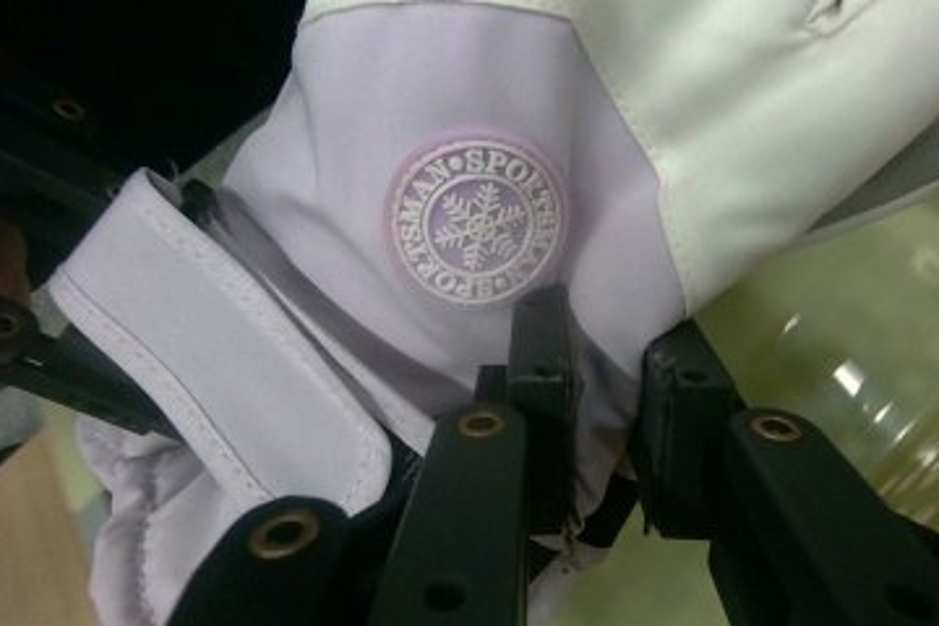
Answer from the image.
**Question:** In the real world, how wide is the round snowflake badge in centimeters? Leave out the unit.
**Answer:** 2.8

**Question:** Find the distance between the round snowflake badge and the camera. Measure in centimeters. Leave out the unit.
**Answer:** 9.1

